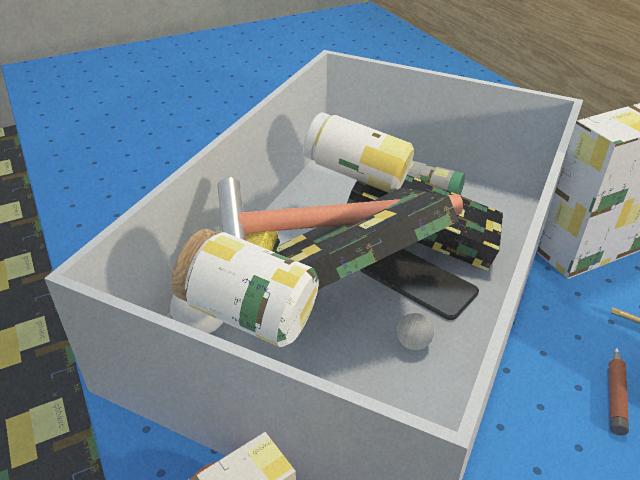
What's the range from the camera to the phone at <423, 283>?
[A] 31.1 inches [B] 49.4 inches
[A] 31.1 inches
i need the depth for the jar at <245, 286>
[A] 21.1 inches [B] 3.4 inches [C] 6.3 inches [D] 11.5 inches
[A] 21.1 inches
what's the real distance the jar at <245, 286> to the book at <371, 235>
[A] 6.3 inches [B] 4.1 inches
[A] 6.3 inches
